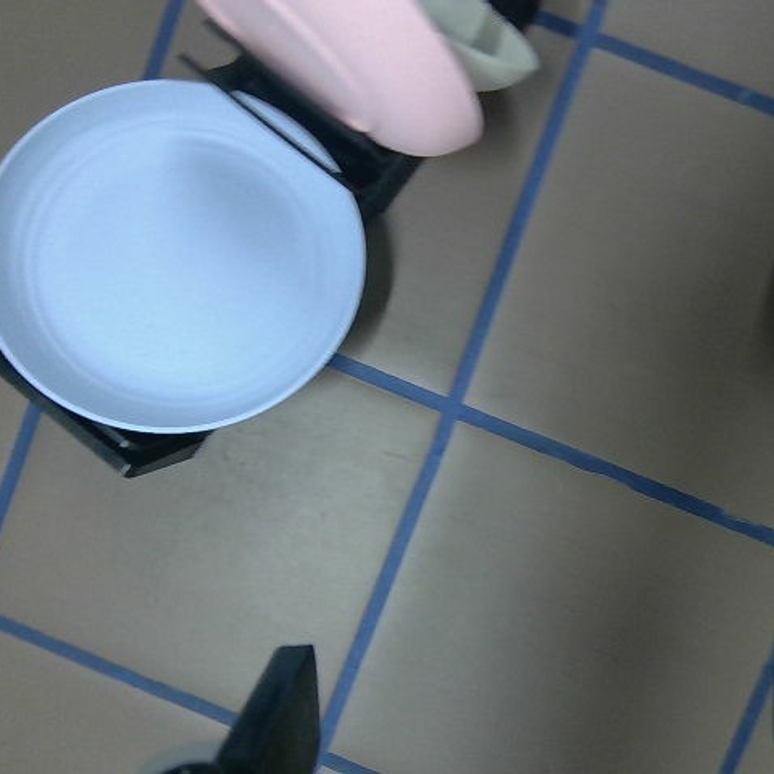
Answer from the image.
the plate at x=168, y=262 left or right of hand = left
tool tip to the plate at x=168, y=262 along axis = 30 centimeters
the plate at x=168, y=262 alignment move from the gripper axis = left: 20 centimeters and up: 10 centimeters
